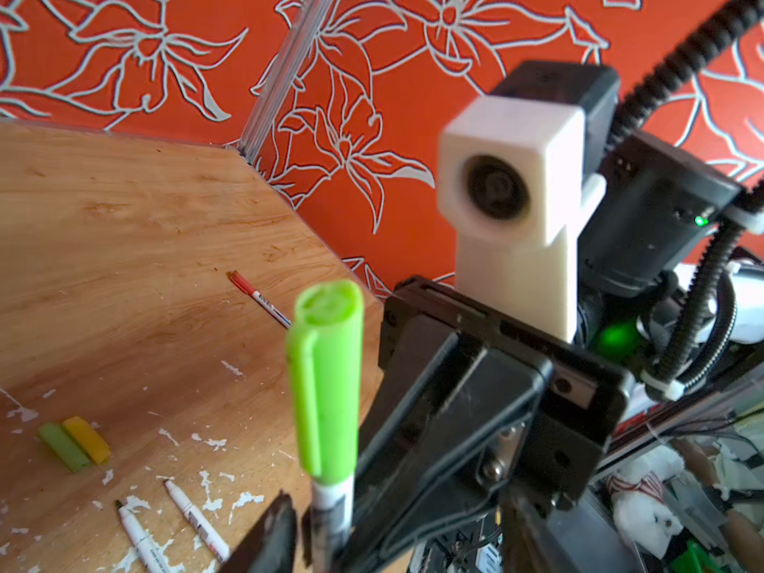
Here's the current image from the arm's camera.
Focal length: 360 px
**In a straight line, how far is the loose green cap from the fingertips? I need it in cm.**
31.7 cm

